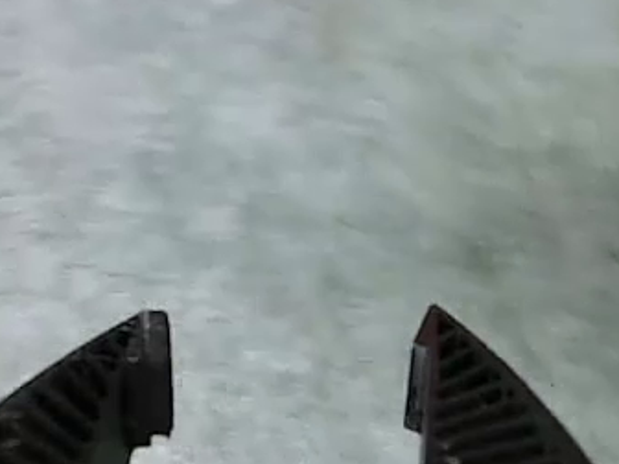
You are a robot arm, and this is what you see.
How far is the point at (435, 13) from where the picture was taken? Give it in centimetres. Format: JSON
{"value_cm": 21.1}

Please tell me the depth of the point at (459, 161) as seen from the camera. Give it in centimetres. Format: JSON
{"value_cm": 21.4}

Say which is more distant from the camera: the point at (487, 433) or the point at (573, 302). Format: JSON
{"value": "point at (573, 302)"}

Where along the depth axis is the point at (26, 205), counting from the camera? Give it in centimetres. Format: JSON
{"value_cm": 21.9}

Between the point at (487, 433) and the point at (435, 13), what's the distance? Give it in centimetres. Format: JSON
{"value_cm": 13.2}

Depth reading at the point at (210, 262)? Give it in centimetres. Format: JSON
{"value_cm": 21.9}

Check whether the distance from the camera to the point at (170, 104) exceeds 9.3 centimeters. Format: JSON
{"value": true}

